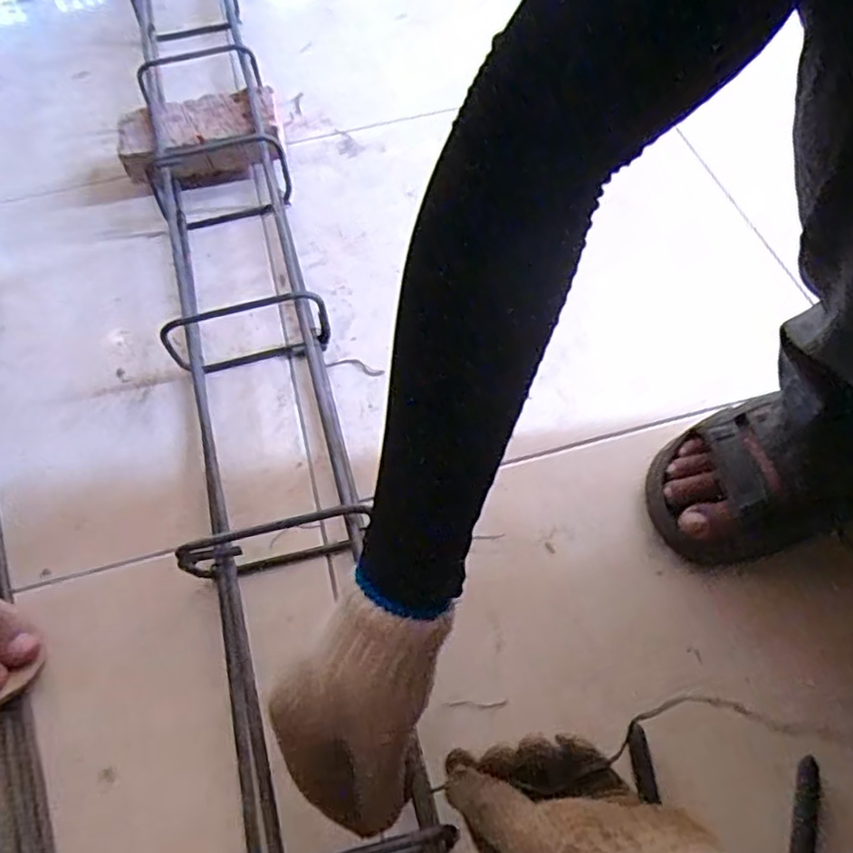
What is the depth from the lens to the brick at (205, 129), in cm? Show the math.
Opposite edges: (118, 157), (281, 126)
Actual size parallel to the image plane ≈ 18.5 cm
Size in pixels = √((281 - 118)² + (157 - 126)²) = 166 px
Focal length ≈ 650 px
Depth = focal length · actual size / size in pixels = 650 · 18.5 / 166 = 72.4 cm
